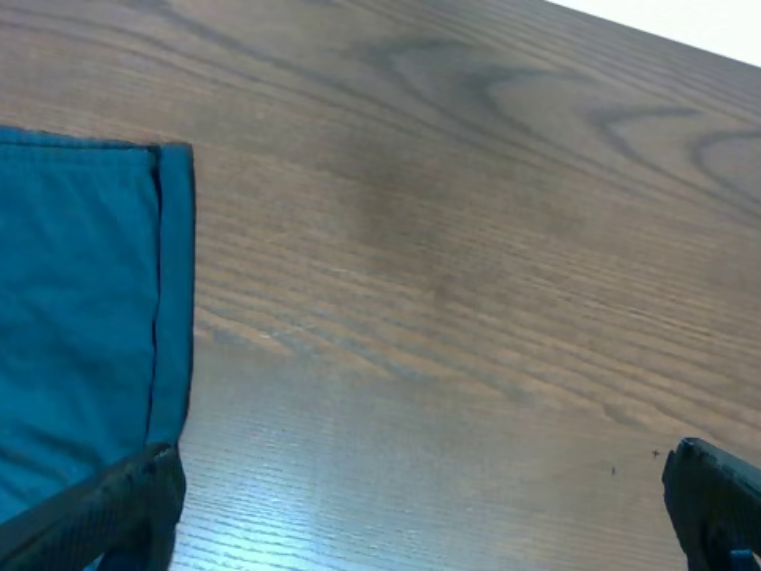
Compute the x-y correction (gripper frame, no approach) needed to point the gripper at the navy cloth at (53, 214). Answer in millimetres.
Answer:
259 millimetres to the left / 40 millimetres down
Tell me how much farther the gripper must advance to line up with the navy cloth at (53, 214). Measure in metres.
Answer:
0.269 metres
